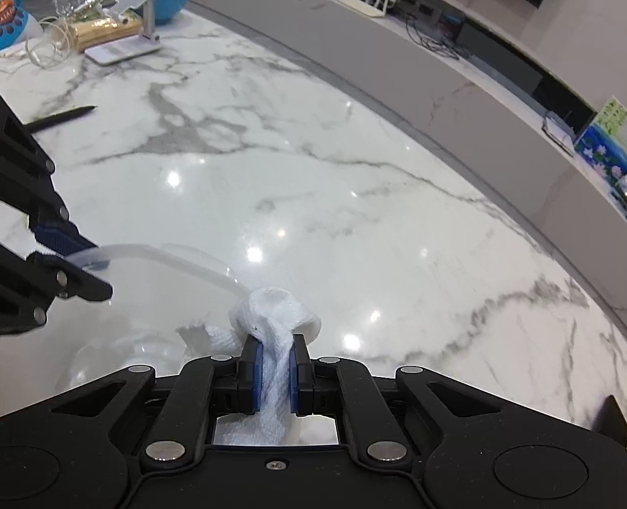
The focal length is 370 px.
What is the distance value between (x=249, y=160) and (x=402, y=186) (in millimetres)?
174

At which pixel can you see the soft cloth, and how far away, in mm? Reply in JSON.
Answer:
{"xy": [275, 312], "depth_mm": 138}

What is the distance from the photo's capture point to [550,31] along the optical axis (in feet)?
3.34

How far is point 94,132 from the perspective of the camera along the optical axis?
0.32 meters

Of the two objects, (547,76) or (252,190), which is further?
(547,76)

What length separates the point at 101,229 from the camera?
10.39 inches

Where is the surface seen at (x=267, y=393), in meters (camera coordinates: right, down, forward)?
(-0.014, 0.044, 0.114)

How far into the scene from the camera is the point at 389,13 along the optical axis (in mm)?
1321

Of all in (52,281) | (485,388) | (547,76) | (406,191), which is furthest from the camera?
(547,76)

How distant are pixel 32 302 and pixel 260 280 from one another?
18.1 cm

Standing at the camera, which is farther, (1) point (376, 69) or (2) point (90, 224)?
(1) point (376, 69)

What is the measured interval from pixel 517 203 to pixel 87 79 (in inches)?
53.70

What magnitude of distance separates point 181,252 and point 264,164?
13.7cm

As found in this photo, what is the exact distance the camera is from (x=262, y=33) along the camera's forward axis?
1509 mm

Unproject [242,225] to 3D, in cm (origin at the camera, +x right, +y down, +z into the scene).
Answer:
(-5.9, -2.5, 31.1)

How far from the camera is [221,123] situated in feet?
1.27

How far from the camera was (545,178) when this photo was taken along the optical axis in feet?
3.73

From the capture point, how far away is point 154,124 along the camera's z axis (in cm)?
35.4
